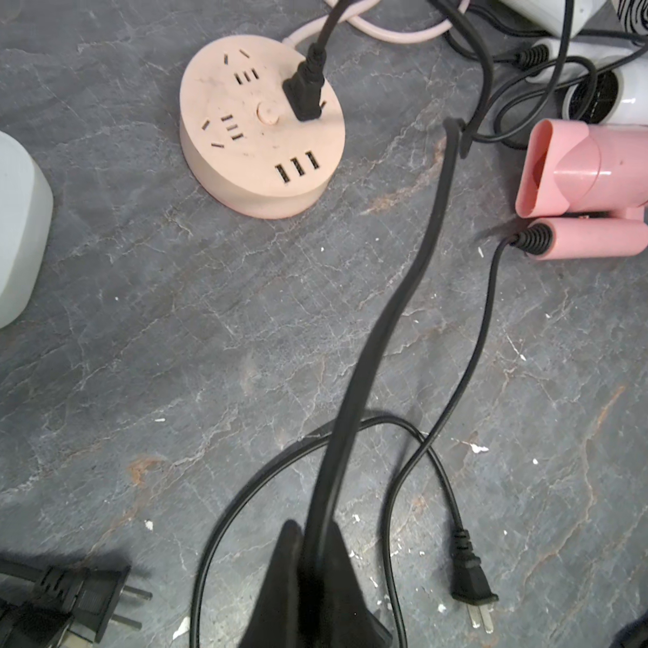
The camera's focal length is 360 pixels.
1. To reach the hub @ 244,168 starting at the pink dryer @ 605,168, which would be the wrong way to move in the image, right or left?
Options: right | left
right
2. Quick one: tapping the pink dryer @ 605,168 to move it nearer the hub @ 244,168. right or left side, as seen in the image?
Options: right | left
right
